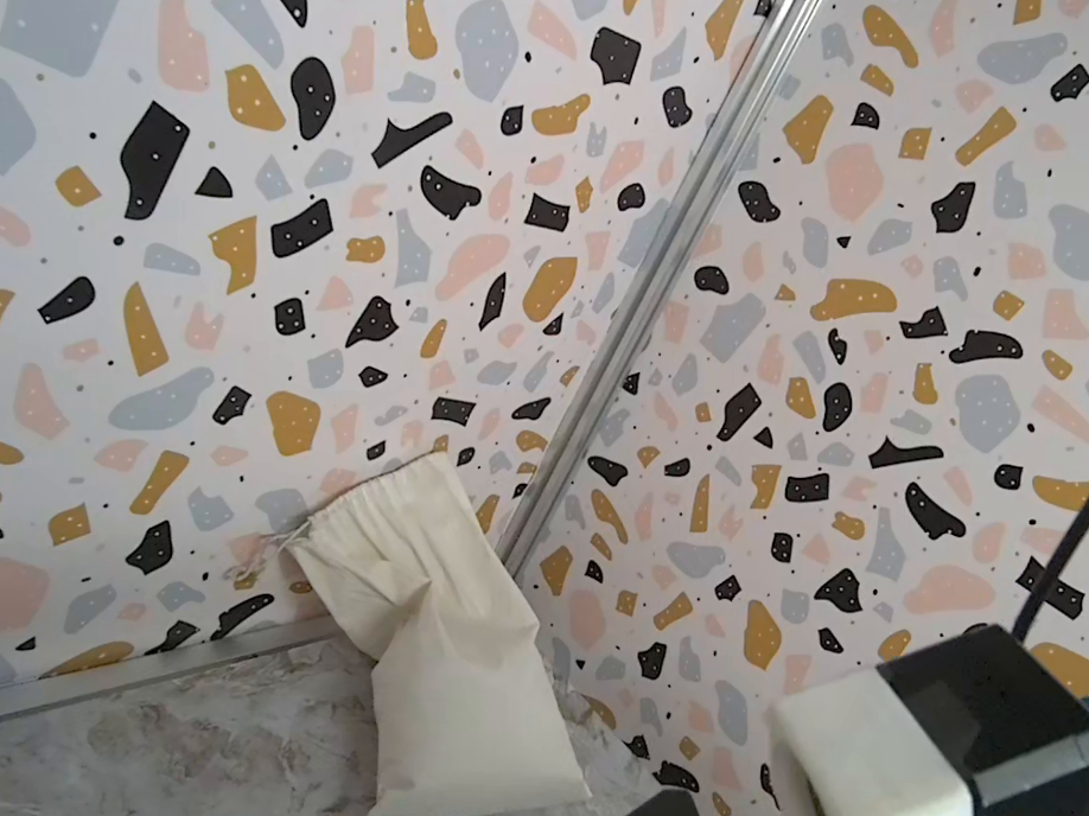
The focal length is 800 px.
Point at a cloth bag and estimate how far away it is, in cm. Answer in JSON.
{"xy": [395, 558], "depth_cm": 66.7}
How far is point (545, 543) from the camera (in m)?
0.920
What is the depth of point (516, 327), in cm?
71.7
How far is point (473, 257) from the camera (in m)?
0.628
